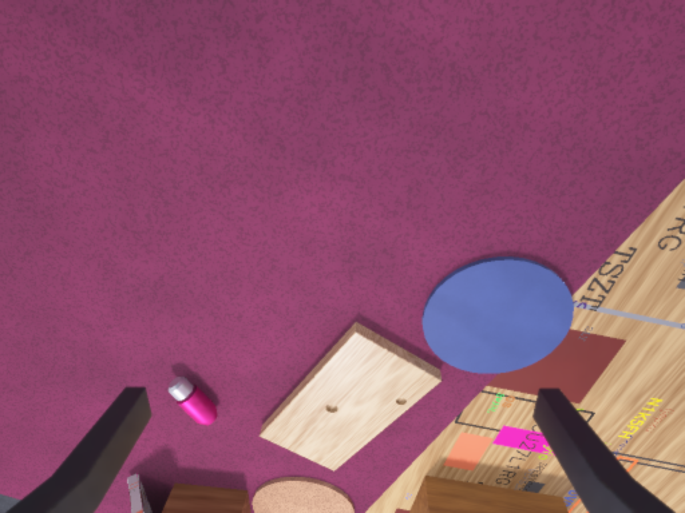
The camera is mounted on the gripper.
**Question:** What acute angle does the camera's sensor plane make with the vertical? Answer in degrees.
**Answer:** about 59 deg

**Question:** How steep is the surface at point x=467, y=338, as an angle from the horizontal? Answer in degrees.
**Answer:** about 0 deg

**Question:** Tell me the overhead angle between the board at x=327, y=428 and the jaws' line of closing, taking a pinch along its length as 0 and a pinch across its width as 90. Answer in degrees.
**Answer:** about 57 deg

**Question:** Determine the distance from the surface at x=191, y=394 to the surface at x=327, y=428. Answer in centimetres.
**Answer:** about 10.5 cm

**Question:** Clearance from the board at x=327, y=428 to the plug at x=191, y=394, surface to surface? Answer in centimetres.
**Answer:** about 3.7 cm

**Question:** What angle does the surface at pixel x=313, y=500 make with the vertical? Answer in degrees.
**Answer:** about 90 deg

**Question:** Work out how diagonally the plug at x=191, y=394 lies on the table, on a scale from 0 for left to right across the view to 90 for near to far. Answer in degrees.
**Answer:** about 62 deg

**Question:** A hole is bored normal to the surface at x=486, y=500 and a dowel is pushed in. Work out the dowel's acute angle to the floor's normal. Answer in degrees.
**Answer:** about 90 deg

